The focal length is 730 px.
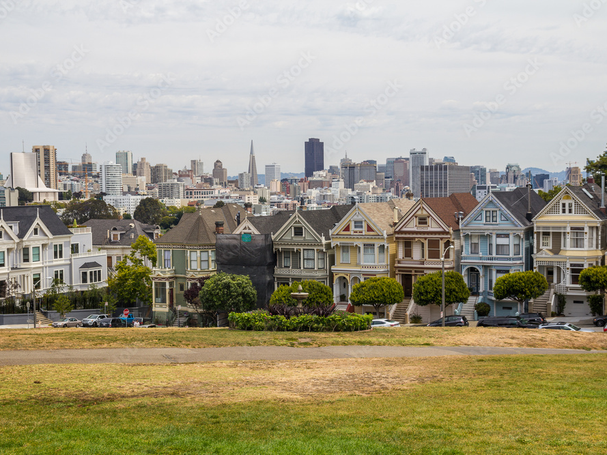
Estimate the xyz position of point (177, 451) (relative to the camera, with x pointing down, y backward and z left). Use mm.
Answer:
(5279, -17269, 2967)

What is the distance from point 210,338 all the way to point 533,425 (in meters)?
19.6

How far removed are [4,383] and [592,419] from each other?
17901 millimetres

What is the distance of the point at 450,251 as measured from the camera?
59593 millimetres

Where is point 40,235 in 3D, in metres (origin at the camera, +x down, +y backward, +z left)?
(0.80, -71.55, 25.51)

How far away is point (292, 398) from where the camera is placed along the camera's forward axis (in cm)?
2226

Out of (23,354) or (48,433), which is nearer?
(48,433)

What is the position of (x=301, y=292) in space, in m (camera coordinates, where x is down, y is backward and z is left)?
(4.36, -49.26, 0.14)

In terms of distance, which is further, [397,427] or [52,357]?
[52,357]

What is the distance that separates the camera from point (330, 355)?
3102 cm

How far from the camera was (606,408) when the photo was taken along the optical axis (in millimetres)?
20612

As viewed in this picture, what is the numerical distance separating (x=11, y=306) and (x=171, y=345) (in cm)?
3715

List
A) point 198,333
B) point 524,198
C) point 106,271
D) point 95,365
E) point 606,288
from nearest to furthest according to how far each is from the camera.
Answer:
point 95,365 → point 198,333 → point 606,288 → point 524,198 → point 106,271

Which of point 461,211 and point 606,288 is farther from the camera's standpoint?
point 461,211

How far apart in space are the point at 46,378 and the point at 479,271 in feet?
136

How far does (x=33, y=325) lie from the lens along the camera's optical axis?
6241 cm

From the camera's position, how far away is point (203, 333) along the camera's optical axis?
124ft

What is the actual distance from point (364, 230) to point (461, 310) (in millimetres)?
10373

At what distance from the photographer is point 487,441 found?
17679mm

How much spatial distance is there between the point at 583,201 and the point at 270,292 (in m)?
26.9

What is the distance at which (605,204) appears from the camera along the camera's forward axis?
59.6 meters

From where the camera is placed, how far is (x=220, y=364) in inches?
1114

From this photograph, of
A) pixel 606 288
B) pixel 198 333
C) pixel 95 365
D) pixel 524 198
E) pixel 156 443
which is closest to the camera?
pixel 156 443
